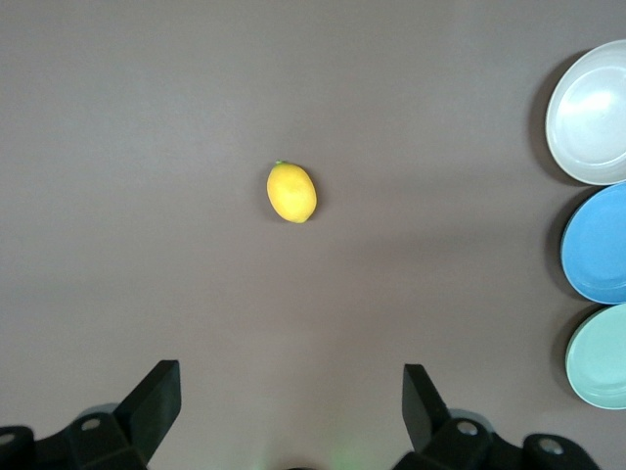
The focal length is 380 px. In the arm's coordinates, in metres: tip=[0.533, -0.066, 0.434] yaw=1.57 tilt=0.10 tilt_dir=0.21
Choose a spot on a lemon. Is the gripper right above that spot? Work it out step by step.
Lemon: pixel (291, 195)
Where the gripper would land: (303, 228)
Offset right in the picture: about -0.015 m
Offset up in the picture: about 0.056 m
Picture right, in the arm's axes = (cos(yaw), sin(yaw)) = (cos(1.57), sin(1.57)) = (0.001, 1.000)
Picture up, in the arm's axes = (-sin(yaw), cos(yaw)) = (-1.000, 0.001)
Move = offset right * picture right + offset up * picture up = -0.015 * (0.001, 1.000) + 0.056 * (-1.000, 0.001) = (-0.056, -0.015) m
Goal = tip + move = (0.533, -0.066) + (-0.056, -0.015) = (0.477, -0.081) m
Length of the move = sqrt((-0.056)^2 + (-0.015)^2) = 0.058 m
Lined up (within 0.02 m)? 0.058 >= 0.02, so no
